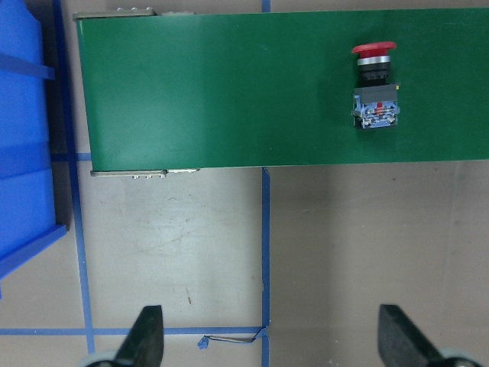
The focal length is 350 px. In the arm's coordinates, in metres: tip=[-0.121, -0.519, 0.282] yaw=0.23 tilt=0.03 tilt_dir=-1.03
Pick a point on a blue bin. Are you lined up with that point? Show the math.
Blue bin: pixel (29, 228)
Spot straight below the gripper: (256, 198)
Error right in the image ≈ -0.252 m
Error up in the image ≈ -0.016 m
Image right, in the arm's axes = (cos(yaw), sin(yaw)) = (cos(0.23), sin(0.23)) = (0.974, 0.228)
Image up, in the arm's axes = (-sin(yaw), cos(yaw)) = (-0.228, 0.974)
Move = error right · image right + error up · image up = -0.252 · (0.974, 0.228) + (-0.016) · (-0.228, 0.974) = (-0.242, -0.073) m
New position = tip + move = (-0.121, -0.519) + (-0.242, -0.073) = (-0.363, -0.592) m
Length of the move = √((-0.242)² + (-0.073)²) = 0.253 m
Lined up (within 0.02 m)? 0.253 ≥ 0.02, so no
